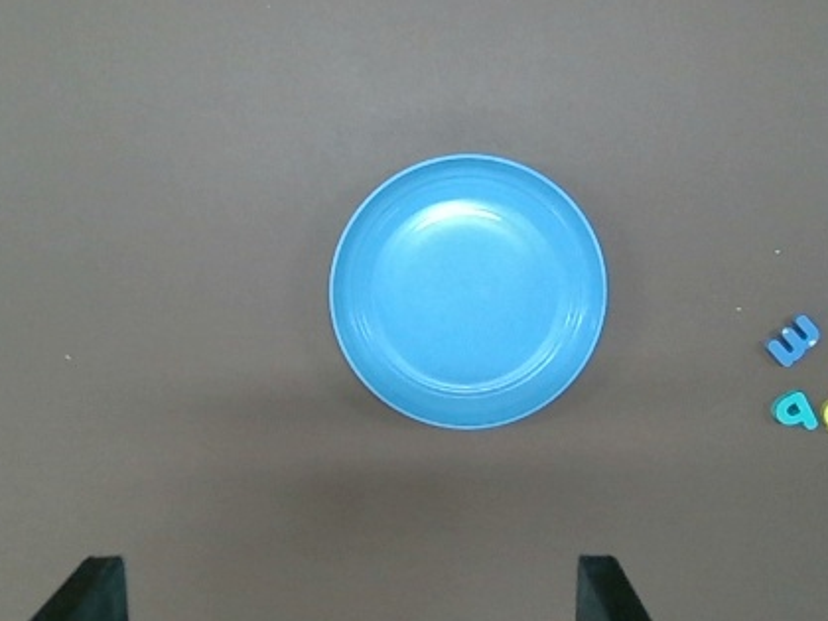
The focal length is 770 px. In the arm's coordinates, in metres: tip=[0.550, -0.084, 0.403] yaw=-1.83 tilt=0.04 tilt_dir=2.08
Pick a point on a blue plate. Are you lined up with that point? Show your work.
Blue plate: at (468, 275)
Going straight down, the gripper lands at: (405, 305)
Error right in the image ≈ 0.047 m
Error up in the image ≈ 0.022 m
Image right, in the arm's axes = (cos(yaw), sin(yaw)) = (cos(-1.83), sin(-1.83)) = (-0.256, -0.967)
Image up, in the arm's axes = (-sin(yaw), cos(yaw)) = (0.967, -0.256)
Move = error right × image right + error up × image up = 0.047 × (-0.256, -0.967) + 0.022 × (0.967, -0.256) = (0.009, -0.051) m
New position = tip + move = (0.550, -0.084) + (0.009, -0.051) = (0.559, -0.135) m
Distance to move = √(0.009² + (-0.051)²) = 0.052 m
Lined up (within 0.02 m)? 0.052 ≥ 0.02, so no
